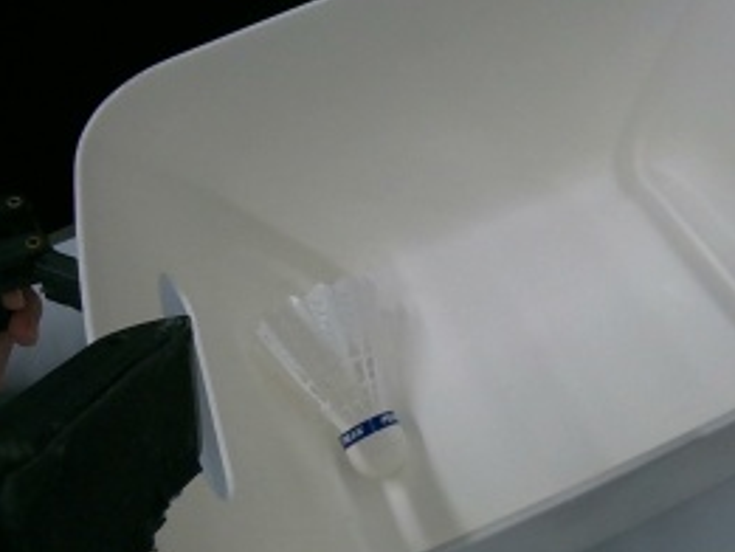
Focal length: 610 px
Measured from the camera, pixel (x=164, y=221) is 9.0 in away.
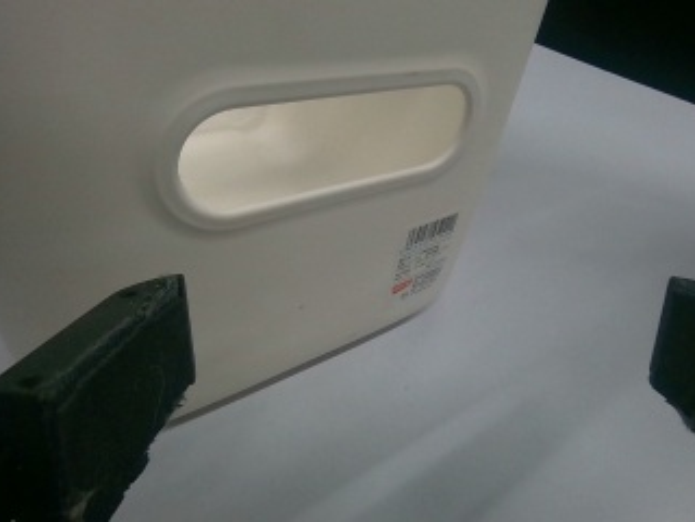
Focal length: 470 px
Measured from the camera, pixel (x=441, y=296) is 9.2 in away.
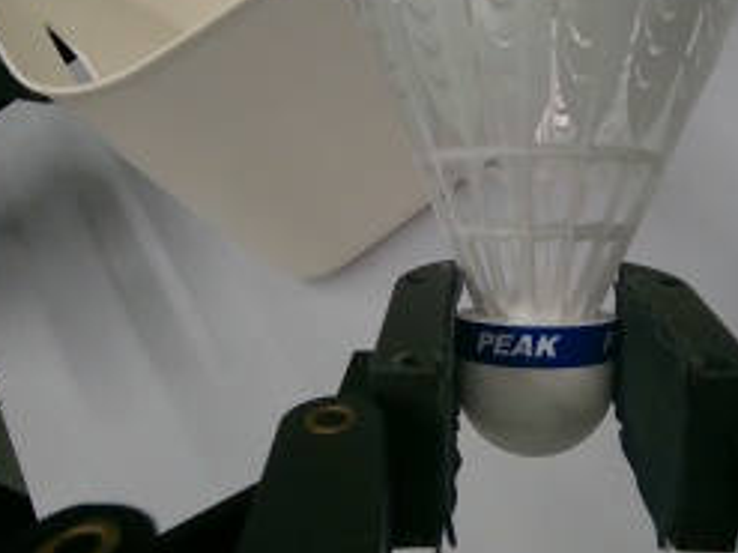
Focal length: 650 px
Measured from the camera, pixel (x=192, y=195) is 9.4 in away.
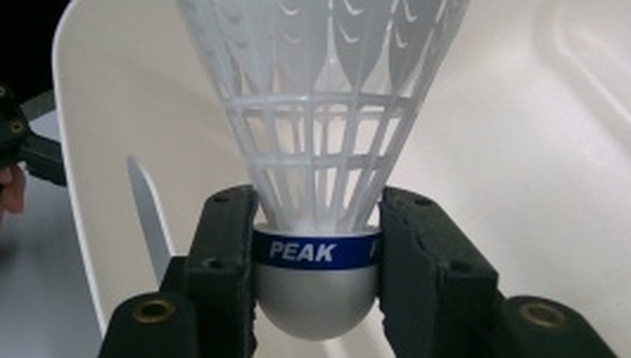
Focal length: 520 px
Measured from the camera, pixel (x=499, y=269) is 9.9 in away.
